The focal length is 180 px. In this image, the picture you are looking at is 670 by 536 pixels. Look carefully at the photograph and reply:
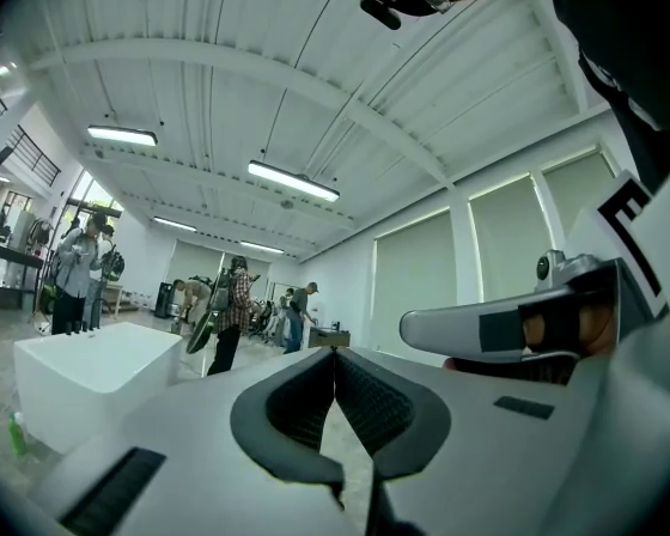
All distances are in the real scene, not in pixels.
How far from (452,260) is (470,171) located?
109.1cm

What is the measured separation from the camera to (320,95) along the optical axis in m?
1.112

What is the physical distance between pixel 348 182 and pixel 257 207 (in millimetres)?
1973

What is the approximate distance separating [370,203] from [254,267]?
3473 mm

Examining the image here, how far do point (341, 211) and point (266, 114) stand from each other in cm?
207.7

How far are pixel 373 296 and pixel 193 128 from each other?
3.624 m

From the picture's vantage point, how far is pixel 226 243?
4.295 m

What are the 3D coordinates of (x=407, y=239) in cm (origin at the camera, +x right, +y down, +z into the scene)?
(115.6, -44.4, 274.8)

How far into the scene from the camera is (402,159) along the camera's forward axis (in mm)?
1898

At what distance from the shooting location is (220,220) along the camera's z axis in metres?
3.866

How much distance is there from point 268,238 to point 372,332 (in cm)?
339.3

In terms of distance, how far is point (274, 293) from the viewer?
15.689 ft

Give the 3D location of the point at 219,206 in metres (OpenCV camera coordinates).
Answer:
(-2.445, -1.291, 3.313)

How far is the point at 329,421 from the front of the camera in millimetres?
1535

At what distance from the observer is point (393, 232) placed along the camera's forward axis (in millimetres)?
3033

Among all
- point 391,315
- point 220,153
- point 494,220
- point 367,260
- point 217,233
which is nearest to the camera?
point 494,220

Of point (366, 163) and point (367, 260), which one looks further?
point (367, 260)

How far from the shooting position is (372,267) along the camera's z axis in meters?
3.239

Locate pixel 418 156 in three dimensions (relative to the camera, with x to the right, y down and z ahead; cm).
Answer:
(87.3, -116.4, 160.0)

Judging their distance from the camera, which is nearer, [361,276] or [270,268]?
[361,276]

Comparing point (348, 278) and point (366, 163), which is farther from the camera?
point (348, 278)

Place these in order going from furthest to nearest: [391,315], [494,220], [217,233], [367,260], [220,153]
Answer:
[217,233], [367,260], [391,315], [220,153], [494,220]

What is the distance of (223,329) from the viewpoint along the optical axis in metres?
1.504
